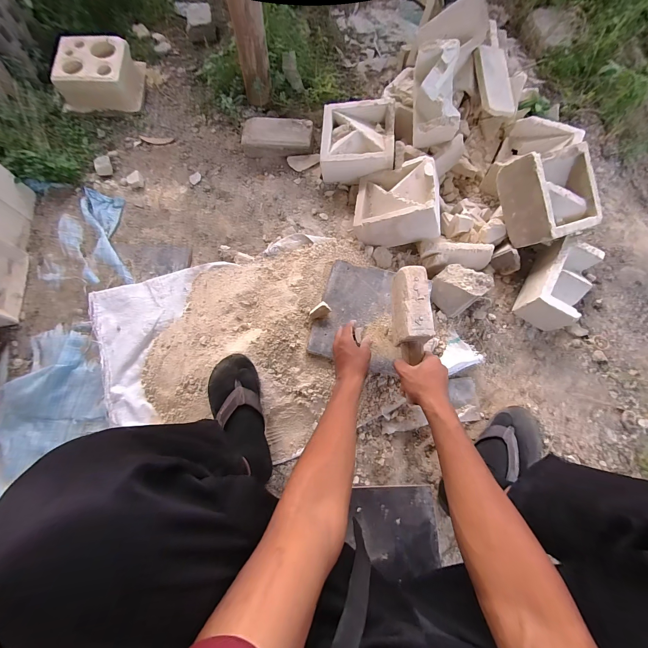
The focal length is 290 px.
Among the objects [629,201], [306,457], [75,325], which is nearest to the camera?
[306,457]

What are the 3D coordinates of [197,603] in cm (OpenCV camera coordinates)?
(-9.5, 21.1, 21.7)

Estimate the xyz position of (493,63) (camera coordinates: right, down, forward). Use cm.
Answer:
(48.7, -74.7, 82.6)

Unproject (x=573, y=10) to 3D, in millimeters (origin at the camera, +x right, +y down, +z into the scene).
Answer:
(862, -1083, 995)

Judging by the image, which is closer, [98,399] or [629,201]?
[98,399]

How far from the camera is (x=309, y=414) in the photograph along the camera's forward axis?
0.64m

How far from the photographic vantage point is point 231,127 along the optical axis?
3.134 ft

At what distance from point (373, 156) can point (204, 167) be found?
0.53 m

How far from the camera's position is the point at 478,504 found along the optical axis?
339 millimetres

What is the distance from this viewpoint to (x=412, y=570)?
46.3 cm

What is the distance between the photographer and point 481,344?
0.72 metres

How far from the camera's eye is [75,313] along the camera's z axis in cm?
71.4

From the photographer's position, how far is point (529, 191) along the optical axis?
0.66m

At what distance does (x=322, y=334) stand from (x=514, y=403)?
47.3cm

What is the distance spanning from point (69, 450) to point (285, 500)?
199mm

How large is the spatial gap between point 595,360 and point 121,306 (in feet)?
3.82

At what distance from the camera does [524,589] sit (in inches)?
10.92

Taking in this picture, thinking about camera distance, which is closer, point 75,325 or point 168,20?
point 75,325

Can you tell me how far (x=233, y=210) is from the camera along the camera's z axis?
0.85 metres

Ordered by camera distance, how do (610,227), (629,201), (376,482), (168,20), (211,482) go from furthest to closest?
(168,20) → (629,201) → (610,227) → (376,482) → (211,482)

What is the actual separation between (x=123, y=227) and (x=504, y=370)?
1108 millimetres

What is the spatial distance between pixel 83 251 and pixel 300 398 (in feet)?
2.40

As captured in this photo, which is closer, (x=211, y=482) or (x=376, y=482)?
(x=211, y=482)
